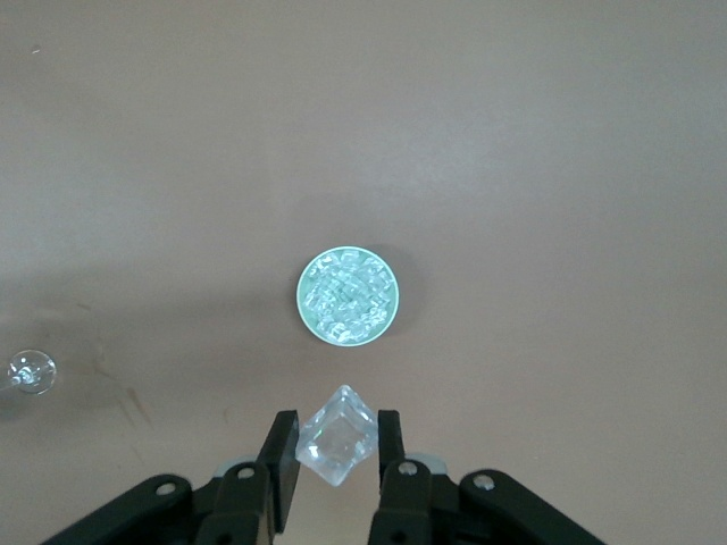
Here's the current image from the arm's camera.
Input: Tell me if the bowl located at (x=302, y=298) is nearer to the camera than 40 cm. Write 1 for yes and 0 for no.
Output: 0
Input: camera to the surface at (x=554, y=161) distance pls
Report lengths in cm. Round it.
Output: Roughly 61 cm
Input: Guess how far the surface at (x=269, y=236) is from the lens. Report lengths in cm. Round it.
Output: Roughly 63 cm
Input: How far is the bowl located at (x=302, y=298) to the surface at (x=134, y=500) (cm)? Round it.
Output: Roughly 49 cm
